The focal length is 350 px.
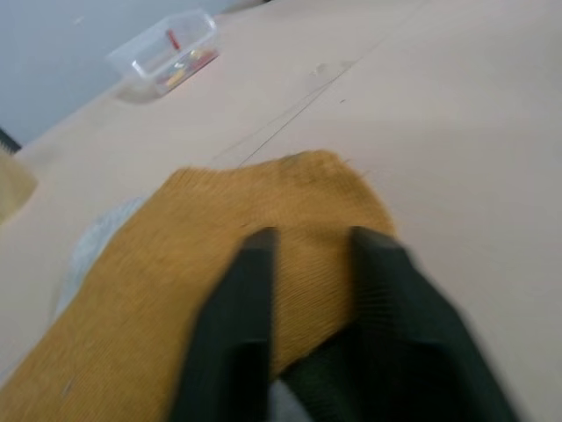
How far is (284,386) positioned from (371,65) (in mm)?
202

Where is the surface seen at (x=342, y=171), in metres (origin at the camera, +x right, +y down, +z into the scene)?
(0.022, -0.015, 0.125)

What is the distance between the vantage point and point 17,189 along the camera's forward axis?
0.301 m

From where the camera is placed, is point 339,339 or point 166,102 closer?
point 339,339

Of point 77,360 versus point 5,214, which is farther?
point 5,214

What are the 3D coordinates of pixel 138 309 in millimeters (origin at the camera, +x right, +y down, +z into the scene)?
(-41, 28, 98)

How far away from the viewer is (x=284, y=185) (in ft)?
0.417

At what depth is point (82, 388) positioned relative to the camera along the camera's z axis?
0.278 feet

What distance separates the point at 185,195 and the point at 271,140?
85mm

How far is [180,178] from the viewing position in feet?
0.460

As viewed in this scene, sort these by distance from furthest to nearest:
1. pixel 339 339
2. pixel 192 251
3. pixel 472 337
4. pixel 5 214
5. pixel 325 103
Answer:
pixel 5 214 > pixel 325 103 > pixel 192 251 > pixel 339 339 > pixel 472 337

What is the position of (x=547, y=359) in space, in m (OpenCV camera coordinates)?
(0.059, 0.033, 0.076)

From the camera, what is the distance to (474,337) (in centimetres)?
6.5

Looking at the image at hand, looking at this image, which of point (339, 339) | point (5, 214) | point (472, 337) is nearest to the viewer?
point (472, 337)

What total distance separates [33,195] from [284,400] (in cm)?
34.3

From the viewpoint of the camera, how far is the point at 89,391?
8.4cm

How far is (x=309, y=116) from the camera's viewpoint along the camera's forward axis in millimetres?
203

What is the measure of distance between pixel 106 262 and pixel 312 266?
7.0 cm

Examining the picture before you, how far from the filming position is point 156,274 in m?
0.106

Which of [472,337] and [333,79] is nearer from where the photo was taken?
[472,337]

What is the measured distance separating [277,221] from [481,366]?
69 millimetres

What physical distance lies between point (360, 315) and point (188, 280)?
51mm

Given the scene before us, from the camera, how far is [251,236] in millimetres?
98
